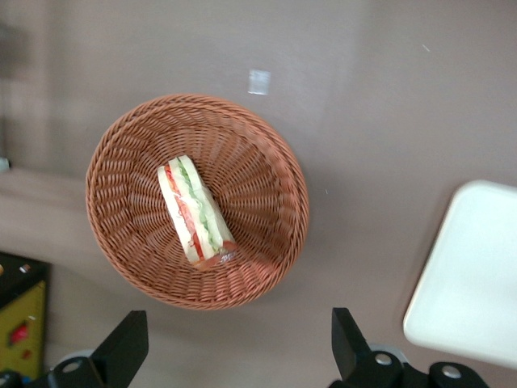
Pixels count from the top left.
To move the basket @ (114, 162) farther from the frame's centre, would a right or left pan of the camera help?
right
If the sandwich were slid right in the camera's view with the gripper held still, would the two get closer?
yes
